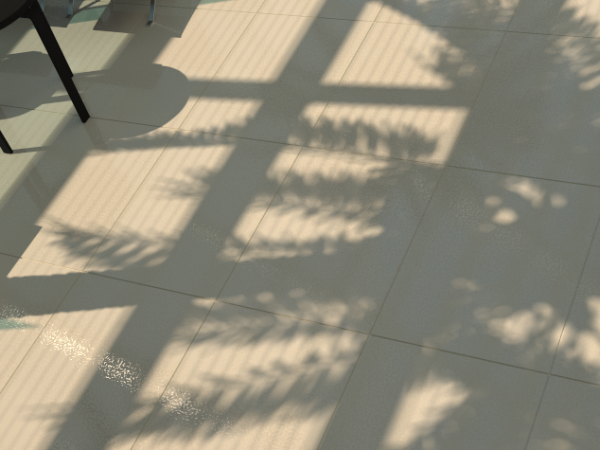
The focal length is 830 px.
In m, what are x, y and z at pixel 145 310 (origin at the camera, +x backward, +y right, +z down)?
(-4.17, -0.78, 0.42)

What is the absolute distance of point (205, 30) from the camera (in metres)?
5.79

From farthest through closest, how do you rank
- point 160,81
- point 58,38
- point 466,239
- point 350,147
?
point 58,38 → point 160,81 → point 350,147 → point 466,239

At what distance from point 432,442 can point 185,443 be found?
1089mm

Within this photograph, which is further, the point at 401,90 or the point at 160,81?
the point at 160,81

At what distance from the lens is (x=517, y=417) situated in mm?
3341

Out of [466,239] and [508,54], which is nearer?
[466,239]

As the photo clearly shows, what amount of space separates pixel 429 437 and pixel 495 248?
1.08 metres

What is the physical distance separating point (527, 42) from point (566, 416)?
2.50 meters

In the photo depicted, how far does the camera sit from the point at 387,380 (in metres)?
3.59

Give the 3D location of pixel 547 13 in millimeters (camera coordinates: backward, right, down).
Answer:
(-5189, 1441, -1193)

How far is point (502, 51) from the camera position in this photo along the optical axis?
5031mm

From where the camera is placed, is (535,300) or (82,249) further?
(82,249)

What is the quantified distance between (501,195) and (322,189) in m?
0.93

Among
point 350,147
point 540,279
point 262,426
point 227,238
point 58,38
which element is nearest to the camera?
point 262,426

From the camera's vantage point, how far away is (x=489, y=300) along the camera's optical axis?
3.80 m

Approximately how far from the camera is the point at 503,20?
5.23m

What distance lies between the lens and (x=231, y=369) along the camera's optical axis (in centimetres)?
380

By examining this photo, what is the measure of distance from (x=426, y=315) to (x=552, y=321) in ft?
1.83

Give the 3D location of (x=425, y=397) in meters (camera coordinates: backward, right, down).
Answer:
(-3.49, 0.54, 0.73)

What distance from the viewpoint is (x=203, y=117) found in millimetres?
5159

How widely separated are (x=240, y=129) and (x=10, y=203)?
1411 mm

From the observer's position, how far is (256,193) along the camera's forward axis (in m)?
4.60
